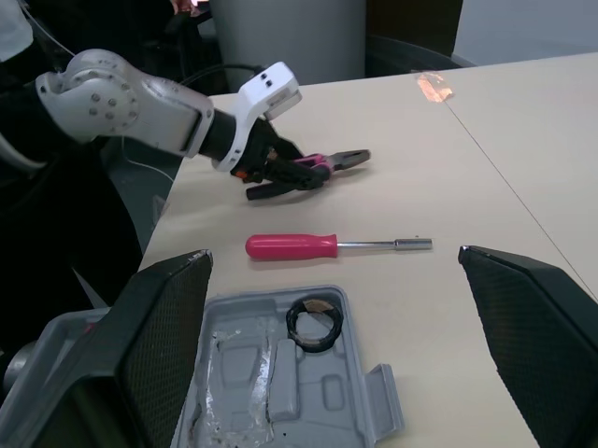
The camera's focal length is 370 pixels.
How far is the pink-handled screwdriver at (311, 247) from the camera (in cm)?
35.8
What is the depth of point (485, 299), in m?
0.091
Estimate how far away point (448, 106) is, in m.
0.587
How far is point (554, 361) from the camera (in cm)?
6.6
